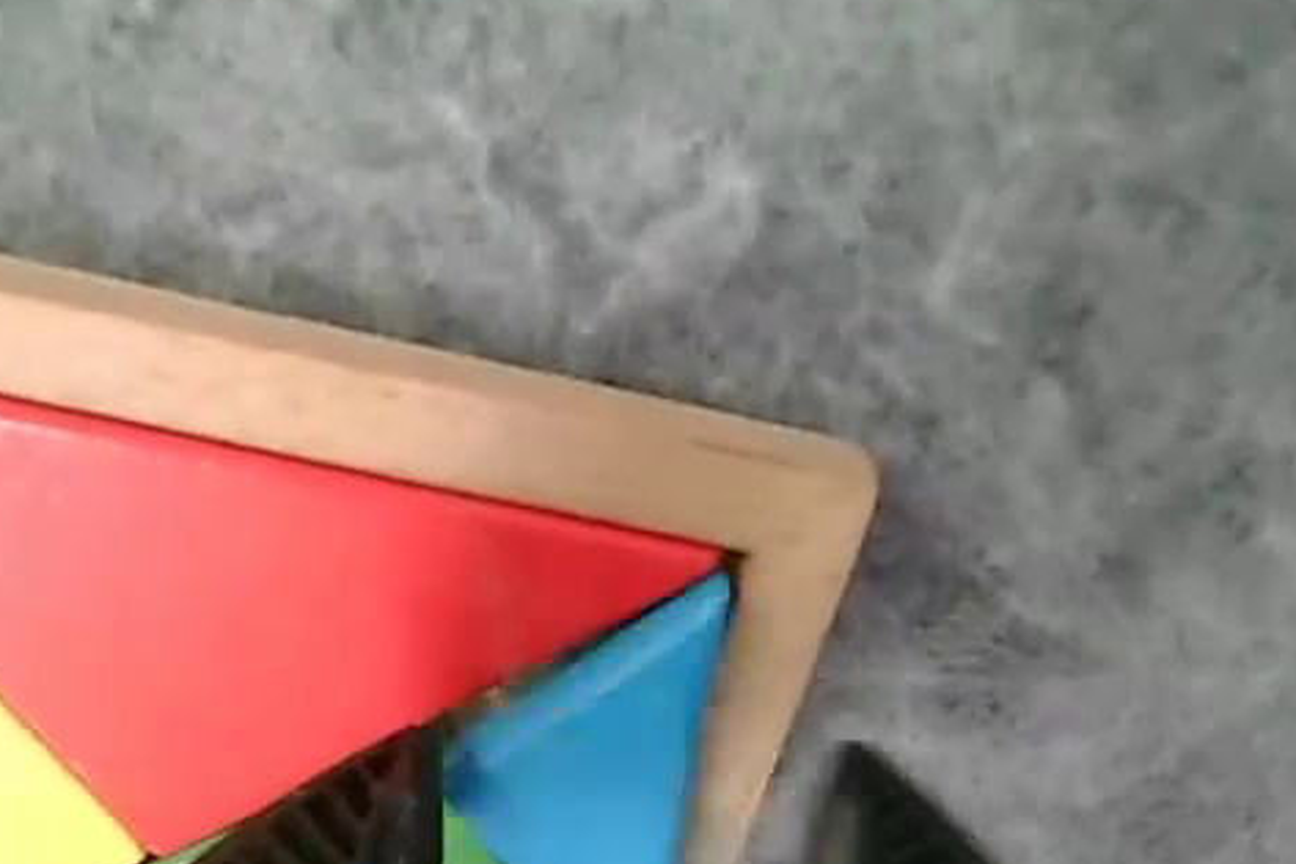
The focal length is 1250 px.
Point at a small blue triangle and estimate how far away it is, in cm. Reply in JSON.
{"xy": [573, 780], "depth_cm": 12.4}
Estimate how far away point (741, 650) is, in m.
0.125
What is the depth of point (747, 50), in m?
0.108
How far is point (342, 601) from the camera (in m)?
0.123
